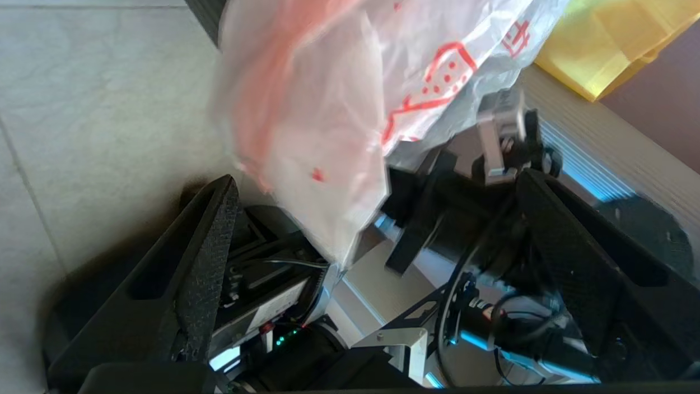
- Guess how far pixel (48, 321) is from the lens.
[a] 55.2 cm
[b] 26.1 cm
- a
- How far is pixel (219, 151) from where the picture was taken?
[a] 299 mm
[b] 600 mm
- b
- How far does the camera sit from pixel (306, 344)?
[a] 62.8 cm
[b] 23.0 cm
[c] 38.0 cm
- a
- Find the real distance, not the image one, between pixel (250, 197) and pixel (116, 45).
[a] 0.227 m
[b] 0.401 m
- b
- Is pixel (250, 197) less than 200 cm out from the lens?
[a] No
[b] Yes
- b
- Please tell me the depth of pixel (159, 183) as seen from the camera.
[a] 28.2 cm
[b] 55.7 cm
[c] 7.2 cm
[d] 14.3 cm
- b
